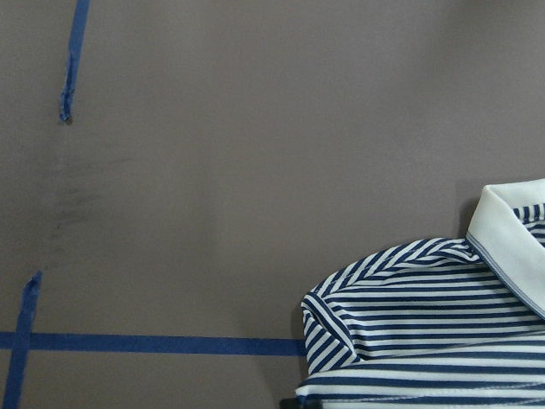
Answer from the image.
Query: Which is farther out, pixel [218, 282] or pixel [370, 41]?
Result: Pixel [370, 41] is more distant.
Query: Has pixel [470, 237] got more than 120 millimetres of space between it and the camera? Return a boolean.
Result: True
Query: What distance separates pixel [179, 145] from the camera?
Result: Maybe 286 millimetres.
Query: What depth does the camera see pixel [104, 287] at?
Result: It's 256 millimetres away.
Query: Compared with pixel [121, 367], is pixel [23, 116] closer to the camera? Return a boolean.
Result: False
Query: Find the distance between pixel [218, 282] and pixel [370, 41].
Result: 220 millimetres or so.
